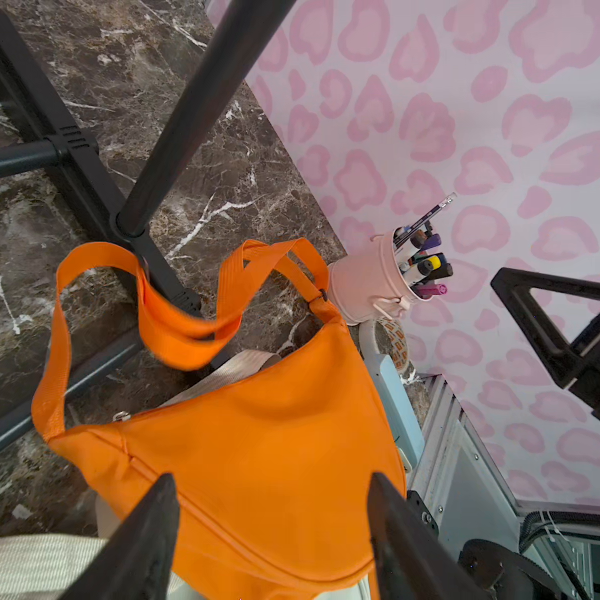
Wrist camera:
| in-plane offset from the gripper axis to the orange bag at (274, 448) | Right by 2 mm, down by 110 mm. |
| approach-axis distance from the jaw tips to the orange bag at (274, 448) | 107 mm. |
